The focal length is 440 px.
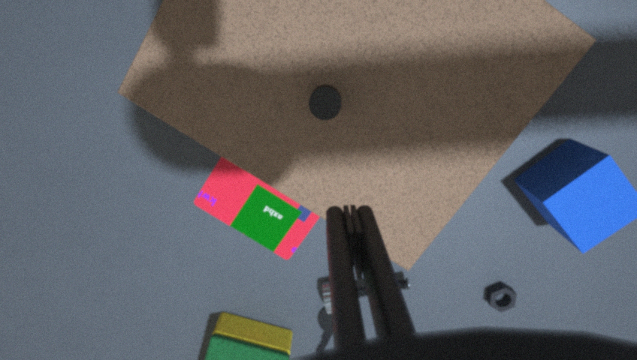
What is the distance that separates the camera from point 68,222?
13.60 inches

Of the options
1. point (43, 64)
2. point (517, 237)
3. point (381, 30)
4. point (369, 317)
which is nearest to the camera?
point (381, 30)

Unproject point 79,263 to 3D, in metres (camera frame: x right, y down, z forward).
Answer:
(-0.192, 0.067, 0.356)

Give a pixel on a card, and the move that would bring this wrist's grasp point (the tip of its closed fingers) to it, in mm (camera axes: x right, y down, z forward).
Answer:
(255,208), offset (-57, 8, 202)

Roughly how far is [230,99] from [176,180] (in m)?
0.103

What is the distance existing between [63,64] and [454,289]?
33.4cm

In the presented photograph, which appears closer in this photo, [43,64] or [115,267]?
[43,64]

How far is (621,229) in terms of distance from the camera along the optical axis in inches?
13.13

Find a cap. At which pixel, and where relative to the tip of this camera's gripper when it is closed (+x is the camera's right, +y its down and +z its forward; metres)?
(325, 102), offset (-0.005, -0.057, 0.108)

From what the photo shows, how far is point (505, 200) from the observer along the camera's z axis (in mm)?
329

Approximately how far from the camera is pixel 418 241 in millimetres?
284

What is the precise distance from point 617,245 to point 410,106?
0.213 metres

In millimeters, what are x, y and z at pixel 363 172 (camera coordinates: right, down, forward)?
(28, -4, 271)

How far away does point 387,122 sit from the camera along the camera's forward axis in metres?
0.261

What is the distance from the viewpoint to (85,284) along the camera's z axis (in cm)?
36.2

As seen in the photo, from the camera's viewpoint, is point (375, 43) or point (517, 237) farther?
point (517, 237)

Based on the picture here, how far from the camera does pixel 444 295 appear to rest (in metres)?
0.355

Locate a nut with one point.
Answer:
(504, 301)

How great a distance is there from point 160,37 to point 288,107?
8.2 centimetres

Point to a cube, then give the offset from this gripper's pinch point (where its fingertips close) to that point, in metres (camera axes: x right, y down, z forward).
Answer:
(580,193), offset (0.154, -0.005, 0.142)

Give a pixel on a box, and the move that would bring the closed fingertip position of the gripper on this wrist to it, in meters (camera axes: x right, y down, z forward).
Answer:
[390,82], offset (0.032, -0.070, 0.119)

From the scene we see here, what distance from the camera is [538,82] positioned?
251 mm
